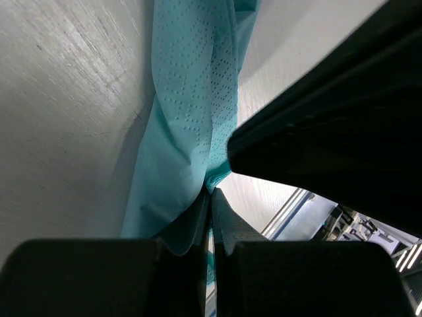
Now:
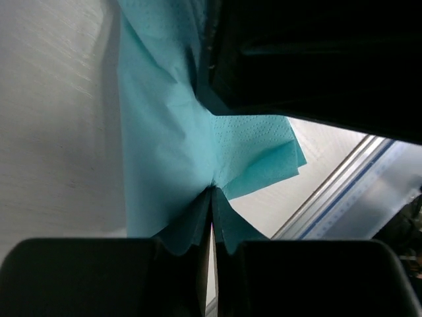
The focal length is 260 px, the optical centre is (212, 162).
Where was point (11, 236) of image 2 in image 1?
out of view
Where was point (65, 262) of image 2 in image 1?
on the gripper
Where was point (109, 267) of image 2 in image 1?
on the gripper
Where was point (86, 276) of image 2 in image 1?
on the gripper
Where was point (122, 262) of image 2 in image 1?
on the gripper
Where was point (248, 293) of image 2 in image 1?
on the gripper
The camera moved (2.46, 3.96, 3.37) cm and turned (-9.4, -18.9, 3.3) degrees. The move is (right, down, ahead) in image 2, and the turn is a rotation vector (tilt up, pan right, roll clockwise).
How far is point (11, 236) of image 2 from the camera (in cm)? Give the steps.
Same point in image 1: out of view, so can't triangulate
Depth by eye ~ 9.4 cm
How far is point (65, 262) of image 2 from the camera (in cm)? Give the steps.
Same point in image 1: it moves with the camera, so can't triangulate
Depth by eye ~ 3.2 cm
